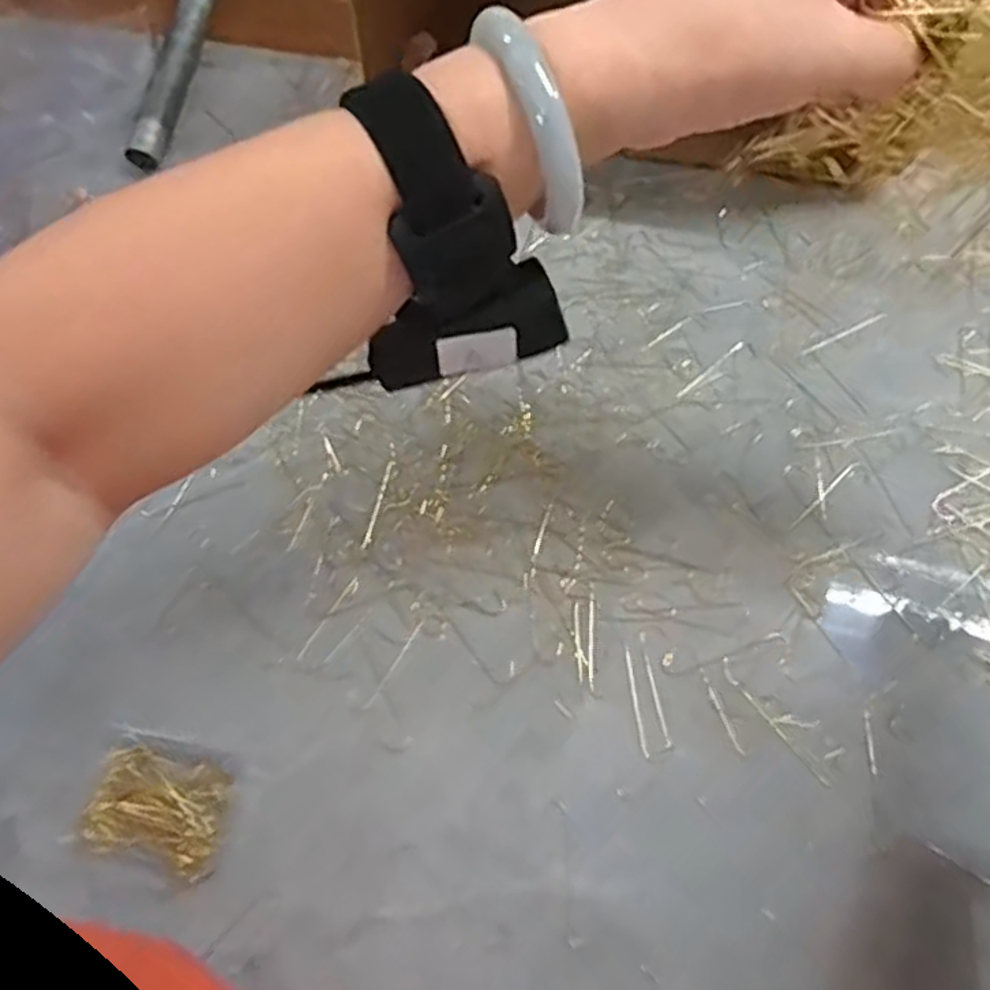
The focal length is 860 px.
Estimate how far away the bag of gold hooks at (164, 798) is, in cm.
41.5
